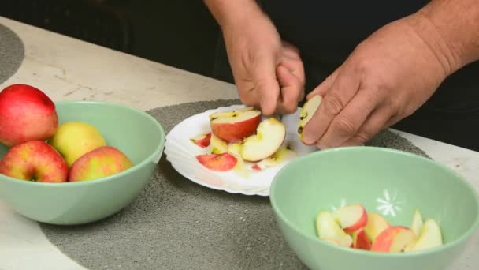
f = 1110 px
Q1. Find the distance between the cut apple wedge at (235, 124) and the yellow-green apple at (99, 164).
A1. 0.8 feet

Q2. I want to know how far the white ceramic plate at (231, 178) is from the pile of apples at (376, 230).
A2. 0.8 feet

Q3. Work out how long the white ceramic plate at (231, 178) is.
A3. 0.6 feet

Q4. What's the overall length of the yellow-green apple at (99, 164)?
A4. 0.2 feet

